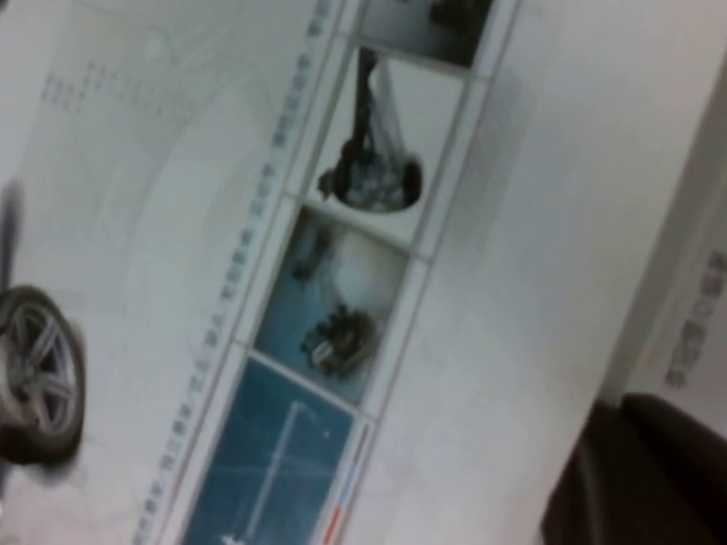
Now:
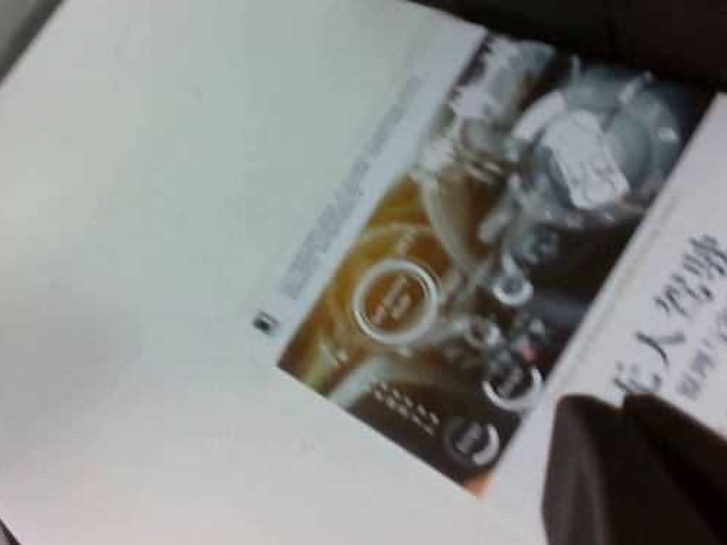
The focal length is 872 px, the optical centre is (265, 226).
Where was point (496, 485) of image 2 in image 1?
out of view
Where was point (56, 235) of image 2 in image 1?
out of view
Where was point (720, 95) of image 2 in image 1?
out of view
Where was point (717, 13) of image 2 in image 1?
out of view
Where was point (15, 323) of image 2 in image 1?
out of view
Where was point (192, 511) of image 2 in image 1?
out of view
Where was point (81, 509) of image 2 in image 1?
out of view
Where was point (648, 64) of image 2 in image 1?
out of view
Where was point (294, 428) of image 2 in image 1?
out of view
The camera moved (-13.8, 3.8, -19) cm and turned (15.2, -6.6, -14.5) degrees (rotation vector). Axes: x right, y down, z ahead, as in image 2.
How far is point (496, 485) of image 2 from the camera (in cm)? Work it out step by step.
Same point in image 1: out of view, so can't triangulate
Estimated depth: about 33.8 cm
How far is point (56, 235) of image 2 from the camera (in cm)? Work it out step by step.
Same point in image 1: out of view, so can't triangulate
Estimated depth: about 50.3 cm
